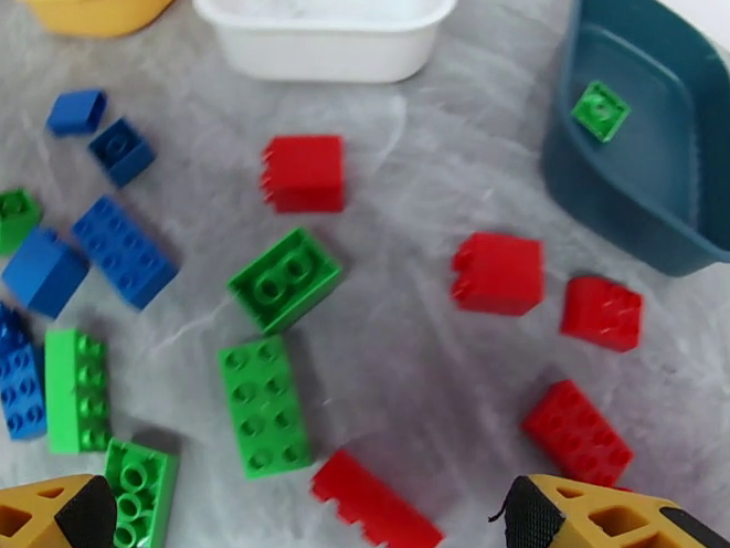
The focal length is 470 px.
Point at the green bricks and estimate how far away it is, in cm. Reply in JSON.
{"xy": [264, 406], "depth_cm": 20.8}
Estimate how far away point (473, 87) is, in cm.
28.6
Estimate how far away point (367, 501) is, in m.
0.18
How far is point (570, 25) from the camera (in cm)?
22.0
